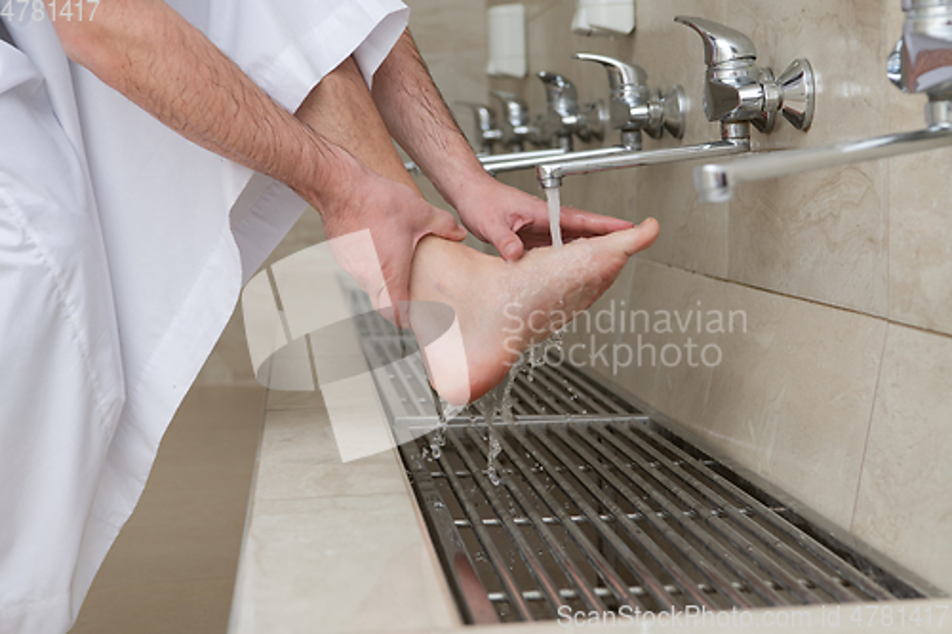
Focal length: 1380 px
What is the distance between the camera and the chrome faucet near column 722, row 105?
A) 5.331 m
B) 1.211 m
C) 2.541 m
B

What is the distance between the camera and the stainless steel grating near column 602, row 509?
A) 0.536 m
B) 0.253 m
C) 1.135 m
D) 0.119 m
C

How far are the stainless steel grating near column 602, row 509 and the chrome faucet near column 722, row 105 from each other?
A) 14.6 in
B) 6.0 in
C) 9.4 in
A

